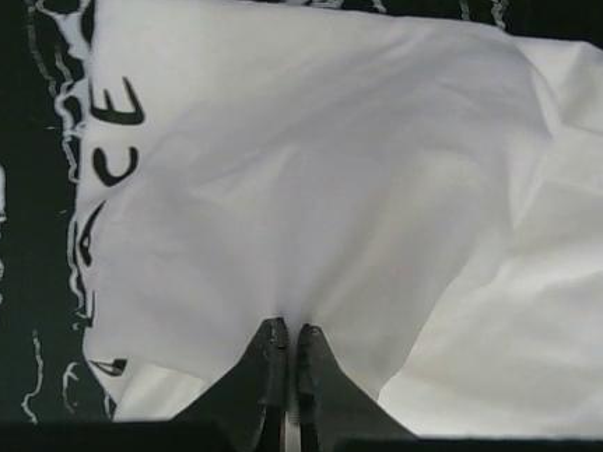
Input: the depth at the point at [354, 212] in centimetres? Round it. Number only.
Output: 18
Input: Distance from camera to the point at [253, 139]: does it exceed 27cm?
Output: No.
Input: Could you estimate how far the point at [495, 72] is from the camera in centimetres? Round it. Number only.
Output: 19
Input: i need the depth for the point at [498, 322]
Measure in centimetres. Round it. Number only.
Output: 20
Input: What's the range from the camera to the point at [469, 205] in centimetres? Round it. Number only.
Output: 18
